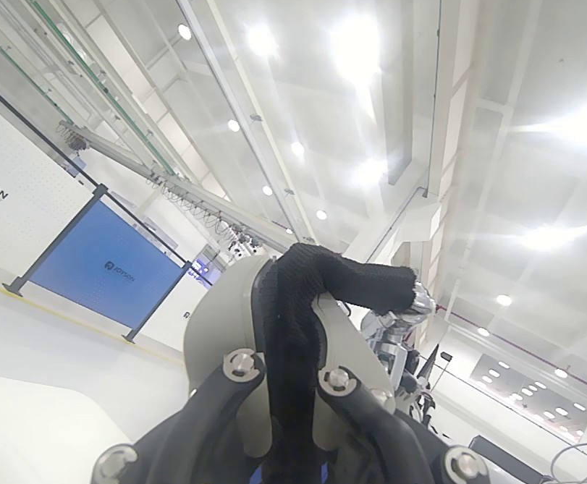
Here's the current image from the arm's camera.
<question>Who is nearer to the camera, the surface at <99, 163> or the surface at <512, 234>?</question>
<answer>the surface at <512, 234></answer>
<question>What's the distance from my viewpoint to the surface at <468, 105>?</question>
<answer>around 338cm</answer>
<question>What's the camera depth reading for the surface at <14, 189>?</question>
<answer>around 258cm</answer>
